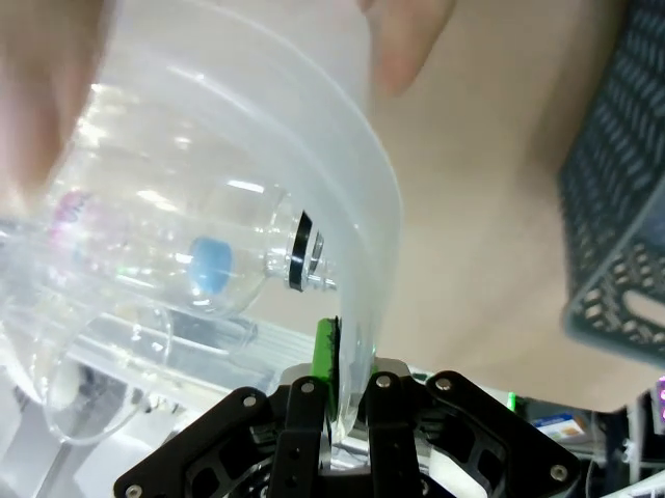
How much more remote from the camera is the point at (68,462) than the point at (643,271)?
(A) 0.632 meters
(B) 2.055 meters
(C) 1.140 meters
(B)
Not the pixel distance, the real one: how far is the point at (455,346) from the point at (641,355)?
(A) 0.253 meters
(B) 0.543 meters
(A)
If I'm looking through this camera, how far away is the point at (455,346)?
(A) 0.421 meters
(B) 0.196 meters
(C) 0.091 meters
(A)
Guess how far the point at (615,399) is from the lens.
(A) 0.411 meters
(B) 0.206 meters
(A)
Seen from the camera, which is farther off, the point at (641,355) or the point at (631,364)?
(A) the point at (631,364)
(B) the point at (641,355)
(A)
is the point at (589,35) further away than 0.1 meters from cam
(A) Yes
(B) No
(A)
